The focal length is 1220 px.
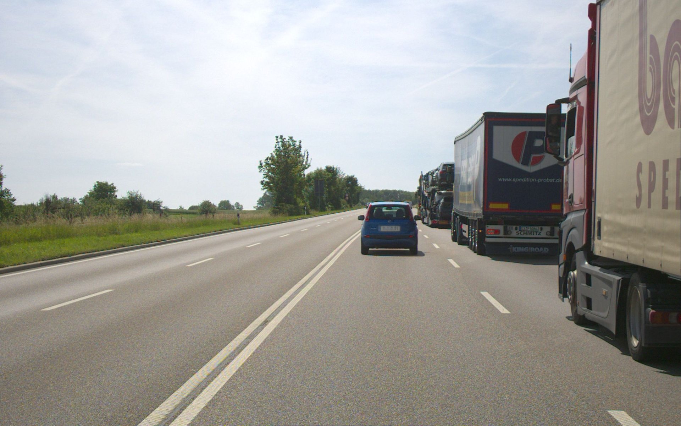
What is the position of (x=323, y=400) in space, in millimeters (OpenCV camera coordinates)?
(-116, 1479, 9446)

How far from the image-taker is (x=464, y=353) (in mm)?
12482

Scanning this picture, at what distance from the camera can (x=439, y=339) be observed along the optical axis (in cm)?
1379

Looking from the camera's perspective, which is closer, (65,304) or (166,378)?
(166,378)

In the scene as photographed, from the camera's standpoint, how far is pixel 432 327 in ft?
49.4

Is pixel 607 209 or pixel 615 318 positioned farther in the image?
pixel 607 209

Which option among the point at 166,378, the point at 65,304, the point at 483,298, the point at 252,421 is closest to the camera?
the point at 252,421

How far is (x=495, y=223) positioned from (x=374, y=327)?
2027cm

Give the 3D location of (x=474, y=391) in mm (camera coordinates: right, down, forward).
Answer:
(1131, 1499, 10057)

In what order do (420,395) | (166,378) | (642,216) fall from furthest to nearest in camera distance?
(642,216)
(166,378)
(420,395)

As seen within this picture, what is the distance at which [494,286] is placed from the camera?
22.5m

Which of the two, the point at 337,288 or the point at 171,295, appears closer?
the point at 171,295

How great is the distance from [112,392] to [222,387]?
36.1 inches

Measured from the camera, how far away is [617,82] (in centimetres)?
1313

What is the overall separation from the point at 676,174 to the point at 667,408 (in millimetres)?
2259

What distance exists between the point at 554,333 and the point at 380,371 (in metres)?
4.07

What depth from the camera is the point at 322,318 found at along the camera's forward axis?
15.9m

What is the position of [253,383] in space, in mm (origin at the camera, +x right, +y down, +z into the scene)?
(-720, 1463, 10276)

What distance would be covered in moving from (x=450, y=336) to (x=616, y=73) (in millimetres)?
3508

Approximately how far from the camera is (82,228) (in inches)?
1553

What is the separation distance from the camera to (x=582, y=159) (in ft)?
51.5

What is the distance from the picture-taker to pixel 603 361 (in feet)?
39.2

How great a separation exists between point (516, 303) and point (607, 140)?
516 centimetres
